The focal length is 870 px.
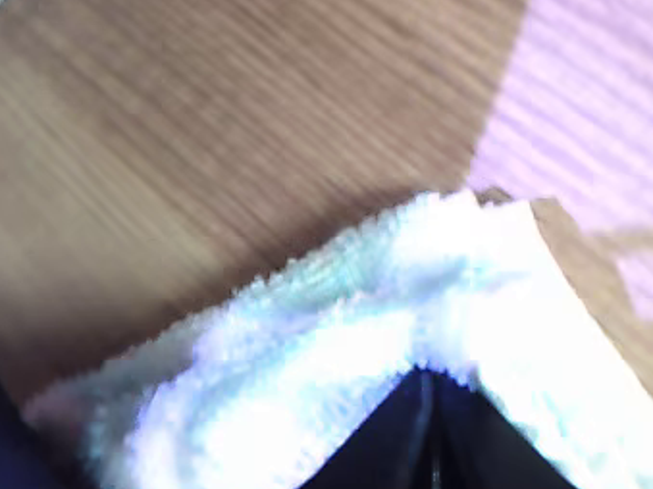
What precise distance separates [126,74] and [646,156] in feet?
0.307

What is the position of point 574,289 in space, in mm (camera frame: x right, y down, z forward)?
(39, 7, 136)

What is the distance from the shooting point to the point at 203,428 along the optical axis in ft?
0.474

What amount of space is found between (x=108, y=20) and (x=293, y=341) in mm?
70

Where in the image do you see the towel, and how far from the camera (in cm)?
(311,360), 14.1 cm

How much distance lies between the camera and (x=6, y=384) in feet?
0.574

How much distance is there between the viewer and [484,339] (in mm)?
131

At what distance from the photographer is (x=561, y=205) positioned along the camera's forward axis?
0.136m

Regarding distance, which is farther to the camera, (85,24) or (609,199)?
(85,24)

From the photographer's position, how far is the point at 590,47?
0.436 feet

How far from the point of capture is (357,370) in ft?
0.455

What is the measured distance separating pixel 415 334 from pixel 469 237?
0.059 feet

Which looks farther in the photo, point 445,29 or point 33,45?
point 33,45

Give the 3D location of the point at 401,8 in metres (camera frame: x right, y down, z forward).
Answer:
(0.012, -0.039, 0.144)

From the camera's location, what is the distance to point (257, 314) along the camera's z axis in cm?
15.0

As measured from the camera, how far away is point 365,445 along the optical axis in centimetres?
10.4

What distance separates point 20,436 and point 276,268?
48mm
